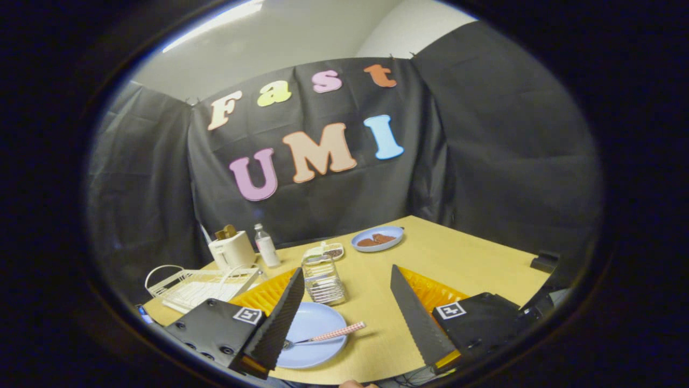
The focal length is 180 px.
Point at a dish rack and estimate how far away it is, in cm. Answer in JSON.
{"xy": [228, 281], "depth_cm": 45.8}
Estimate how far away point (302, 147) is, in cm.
94.3
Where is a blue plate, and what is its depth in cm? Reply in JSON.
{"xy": [391, 230], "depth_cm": 65.1}
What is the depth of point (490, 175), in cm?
68.7
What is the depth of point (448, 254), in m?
0.389
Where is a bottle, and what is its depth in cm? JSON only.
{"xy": [264, 241], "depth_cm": 57.2}
